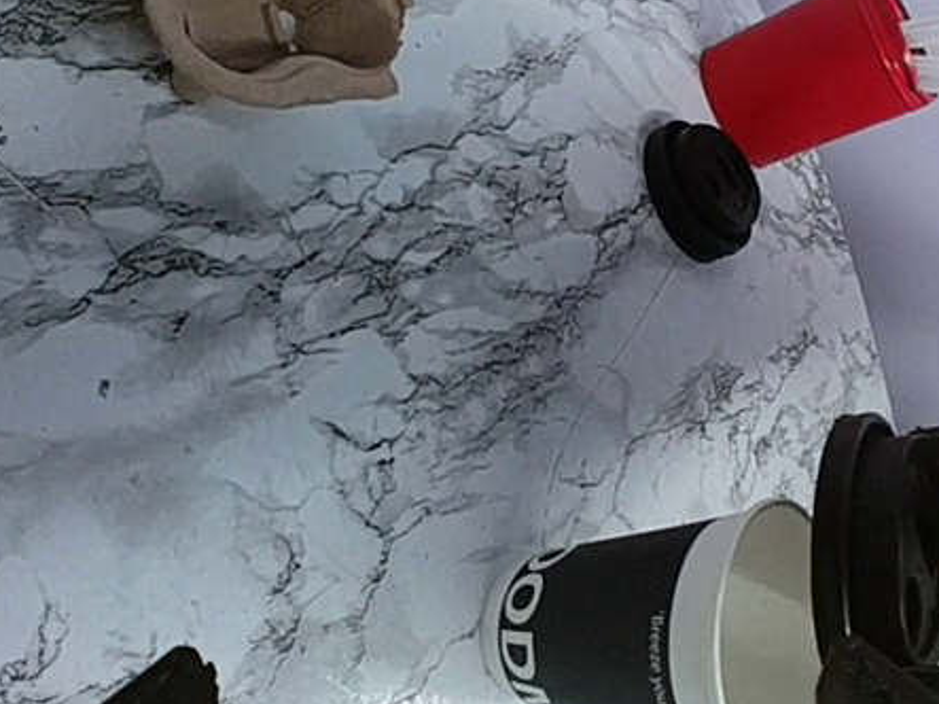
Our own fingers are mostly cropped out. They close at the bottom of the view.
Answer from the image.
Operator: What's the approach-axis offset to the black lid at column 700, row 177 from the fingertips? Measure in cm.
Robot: 33.5 cm
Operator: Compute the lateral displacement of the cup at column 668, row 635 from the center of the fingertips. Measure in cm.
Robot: right 4.2 cm
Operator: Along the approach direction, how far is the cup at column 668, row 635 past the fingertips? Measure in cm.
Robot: 6.5 cm
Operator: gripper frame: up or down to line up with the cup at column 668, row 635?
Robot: down
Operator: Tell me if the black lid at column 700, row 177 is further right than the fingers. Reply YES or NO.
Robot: YES
